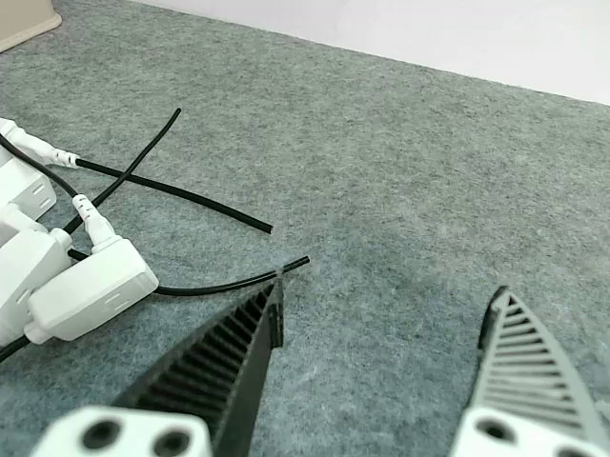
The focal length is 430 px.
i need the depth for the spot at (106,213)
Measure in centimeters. 25.0 centimeters
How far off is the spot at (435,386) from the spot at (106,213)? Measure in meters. 0.200 meters
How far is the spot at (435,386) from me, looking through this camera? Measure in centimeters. 19.8 centimeters
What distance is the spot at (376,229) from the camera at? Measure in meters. 0.261 meters
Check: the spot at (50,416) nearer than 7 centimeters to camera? no
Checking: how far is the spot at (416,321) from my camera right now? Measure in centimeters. 22.0 centimeters
